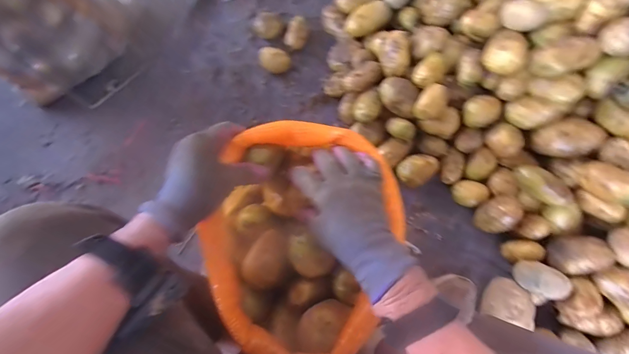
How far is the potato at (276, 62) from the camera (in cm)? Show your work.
Endpoints: (258, 60), (291, 60)
True size: about 8.6 cm
Size in pixels = 291 - 258 = 33 px
Focal length: about 290 px
Distance from the camera = focal length * true size / size in pixels = 290 * 8.6 / 33 = 75.6 cm
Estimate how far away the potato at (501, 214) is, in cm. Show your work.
Endpoints: (473, 214), (523, 214)
True size: about 10.3 cm
Size in pixels = 523 - 473 = 50 px
Distance from the camera = focal length * true size / size in pixels = 290 * 10.3 / 50 = 59.7 cm
